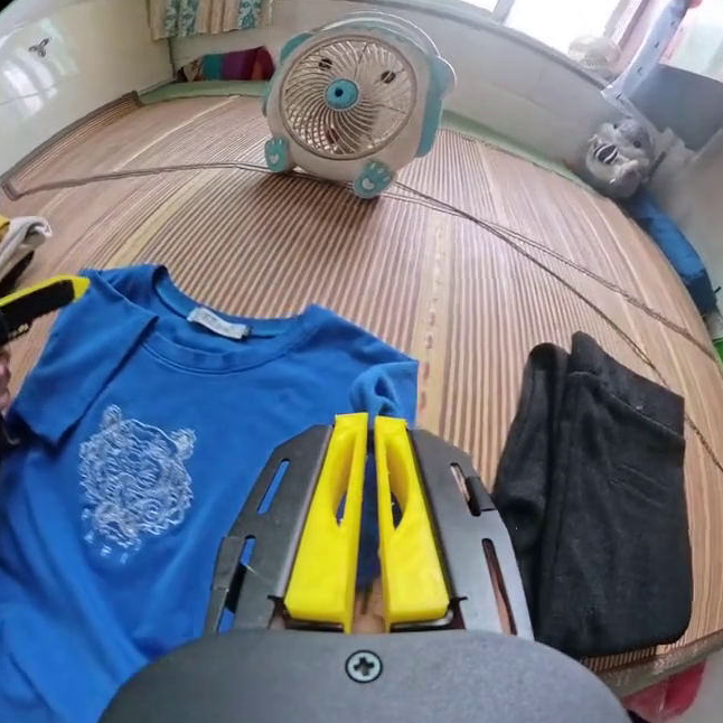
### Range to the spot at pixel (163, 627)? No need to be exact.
Roughly 0.16m from the viewpoint.

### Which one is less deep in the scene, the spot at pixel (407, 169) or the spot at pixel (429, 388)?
The spot at pixel (429, 388) is closest.

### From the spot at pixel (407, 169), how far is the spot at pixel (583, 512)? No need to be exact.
Somewhere around 0.67m.

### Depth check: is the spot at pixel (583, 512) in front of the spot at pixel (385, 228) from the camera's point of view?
Yes.

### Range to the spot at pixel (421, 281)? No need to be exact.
Roughly 0.40m.

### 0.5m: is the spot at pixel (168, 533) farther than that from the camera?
No.

